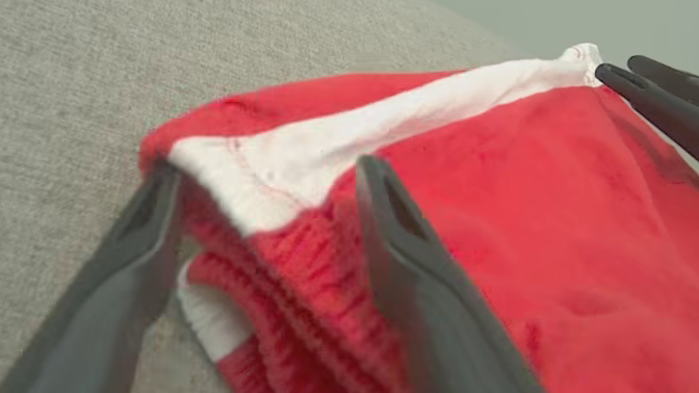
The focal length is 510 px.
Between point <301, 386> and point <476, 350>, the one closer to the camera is point <476, 350>.
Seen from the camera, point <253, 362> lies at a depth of 11.0 centimetres.
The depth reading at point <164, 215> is 8.5 centimetres.
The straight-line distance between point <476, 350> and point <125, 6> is 14.8 centimetres.
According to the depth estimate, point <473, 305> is 7.8 centimetres from the camera.
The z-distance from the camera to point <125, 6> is 15.5 centimetres.
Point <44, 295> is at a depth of 9.6 centimetres.
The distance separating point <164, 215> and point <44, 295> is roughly 3.6 centimetres.
